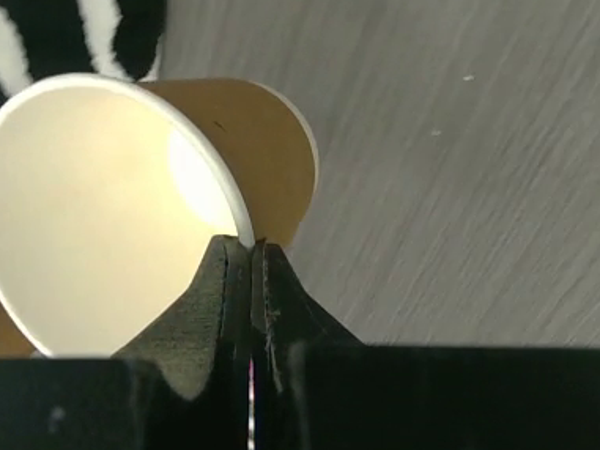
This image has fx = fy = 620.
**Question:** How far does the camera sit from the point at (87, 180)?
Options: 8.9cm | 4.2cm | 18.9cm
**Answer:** 18.9cm

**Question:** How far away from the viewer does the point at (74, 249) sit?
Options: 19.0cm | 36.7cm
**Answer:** 19.0cm

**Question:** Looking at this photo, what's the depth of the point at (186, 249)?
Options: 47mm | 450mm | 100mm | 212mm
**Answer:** 212mm

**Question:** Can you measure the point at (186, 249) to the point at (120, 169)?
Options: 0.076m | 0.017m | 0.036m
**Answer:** 0.036m

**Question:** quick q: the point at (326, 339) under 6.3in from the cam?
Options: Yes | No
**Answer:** Yes

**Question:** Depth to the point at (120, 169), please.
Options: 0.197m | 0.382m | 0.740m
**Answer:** 0.197m

